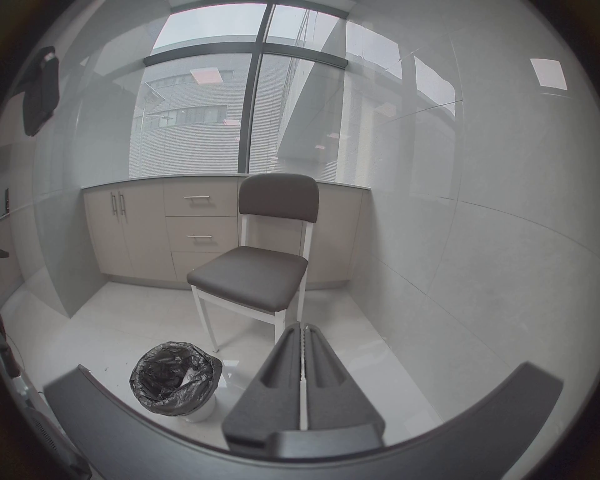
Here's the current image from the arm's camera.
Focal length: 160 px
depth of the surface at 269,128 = 110.9 centimeters
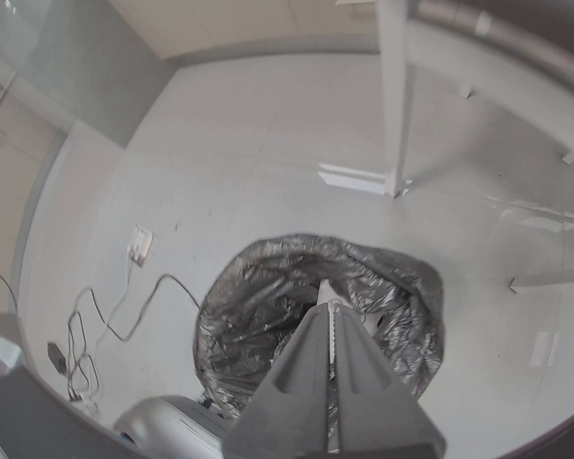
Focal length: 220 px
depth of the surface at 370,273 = 20.1 centimeters
